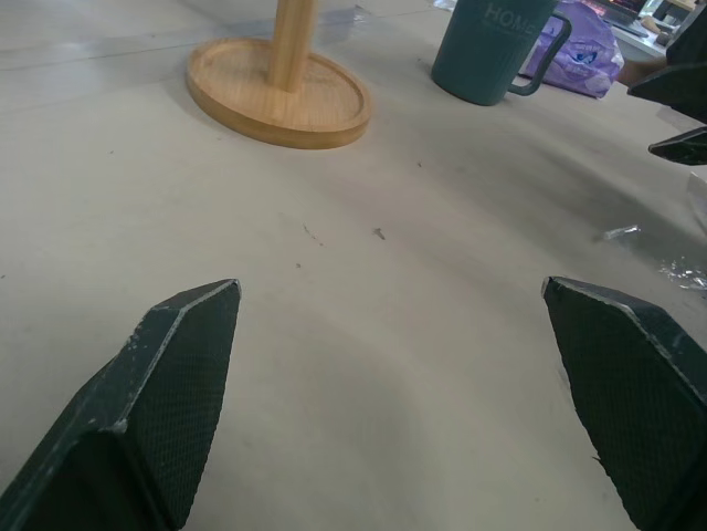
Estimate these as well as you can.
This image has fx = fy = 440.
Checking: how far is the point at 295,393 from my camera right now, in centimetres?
Around 13.8 centimetres
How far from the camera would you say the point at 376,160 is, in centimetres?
Around 26.4 centimetres
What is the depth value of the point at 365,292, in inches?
Around 7.1 inches
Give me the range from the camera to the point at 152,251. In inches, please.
Around 6.4 inches
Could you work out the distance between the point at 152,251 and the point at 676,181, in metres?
Around 0.441 metres
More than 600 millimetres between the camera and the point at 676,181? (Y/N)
N
